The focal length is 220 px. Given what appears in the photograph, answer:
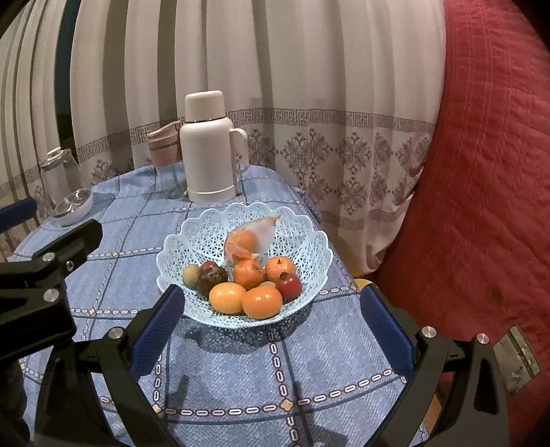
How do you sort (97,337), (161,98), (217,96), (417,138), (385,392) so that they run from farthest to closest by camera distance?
(417,138), (161,98), (217,96), (97,337), (385,392)

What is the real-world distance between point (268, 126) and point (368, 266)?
2.664ft

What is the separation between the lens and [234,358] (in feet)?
0.633

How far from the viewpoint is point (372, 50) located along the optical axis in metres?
0.513

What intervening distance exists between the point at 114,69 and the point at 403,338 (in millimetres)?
850

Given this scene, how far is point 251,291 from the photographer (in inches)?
8.68

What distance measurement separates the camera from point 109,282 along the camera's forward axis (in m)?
0.265

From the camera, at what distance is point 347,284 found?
28.5 cm

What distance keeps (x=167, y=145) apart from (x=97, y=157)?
0.368 m

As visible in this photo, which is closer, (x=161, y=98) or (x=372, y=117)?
(x=161, y=98)

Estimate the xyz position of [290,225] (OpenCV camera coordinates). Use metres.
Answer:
(0.024, 0.002, 0.330)

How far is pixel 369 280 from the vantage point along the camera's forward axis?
1.104 meters

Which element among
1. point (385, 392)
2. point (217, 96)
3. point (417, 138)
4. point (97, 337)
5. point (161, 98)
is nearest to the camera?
point (385, 392)

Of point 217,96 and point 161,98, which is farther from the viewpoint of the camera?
point 161,98

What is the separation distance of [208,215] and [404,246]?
967mm

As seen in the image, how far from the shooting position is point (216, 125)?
401 millimetres

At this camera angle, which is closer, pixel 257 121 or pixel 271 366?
pixel 271 366

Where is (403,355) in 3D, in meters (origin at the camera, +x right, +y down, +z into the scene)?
(0.049, 0.049, 0.061)

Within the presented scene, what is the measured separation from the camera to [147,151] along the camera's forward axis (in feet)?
1.744

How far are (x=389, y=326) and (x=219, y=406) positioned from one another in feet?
0.573

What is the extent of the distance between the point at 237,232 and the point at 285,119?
476 mm

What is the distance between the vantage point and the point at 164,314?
8.5cm

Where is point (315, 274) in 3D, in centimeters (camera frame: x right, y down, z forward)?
(4.9, 6.1, 25.6)
